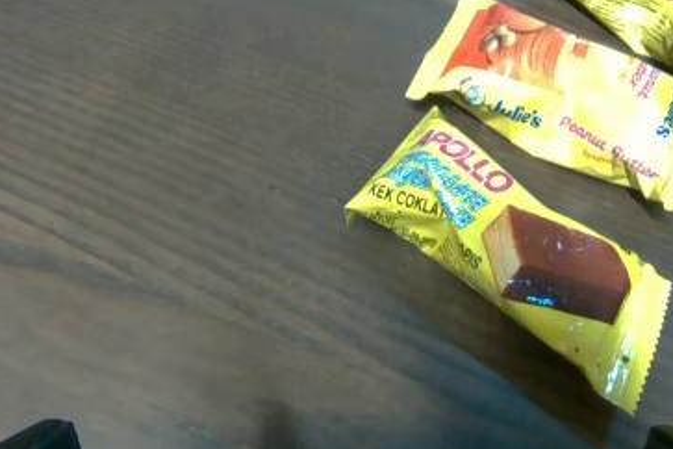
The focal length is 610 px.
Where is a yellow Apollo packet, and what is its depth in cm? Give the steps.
Position in the image: (566, 281)
Edges: (388, 159), (655, 347)
Span in the image = sqrt((655 - 388)**2 + (347 - 159)**2) = 327 px
True span ~ 10.4 cm
Depth = focal length * true span / span in the image = 610 * 10.4 / 327 = 19.4 cm
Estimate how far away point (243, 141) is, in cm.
23.3
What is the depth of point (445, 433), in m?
0.183
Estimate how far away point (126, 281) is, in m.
0.201
